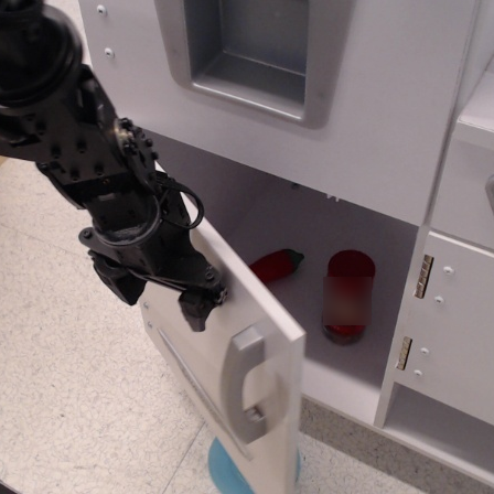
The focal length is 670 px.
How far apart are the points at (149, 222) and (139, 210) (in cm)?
1.5
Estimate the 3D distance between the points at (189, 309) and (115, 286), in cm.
6.1
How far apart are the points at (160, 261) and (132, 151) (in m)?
0.099
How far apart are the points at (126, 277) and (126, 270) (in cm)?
1.6
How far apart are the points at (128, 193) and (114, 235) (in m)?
0.037
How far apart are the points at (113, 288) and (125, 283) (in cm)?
0.9
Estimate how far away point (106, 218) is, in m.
0.367
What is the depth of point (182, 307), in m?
0.425
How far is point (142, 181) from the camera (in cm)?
34.8
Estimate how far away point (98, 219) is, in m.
0.367
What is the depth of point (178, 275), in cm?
40.9
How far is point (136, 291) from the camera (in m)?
0.477
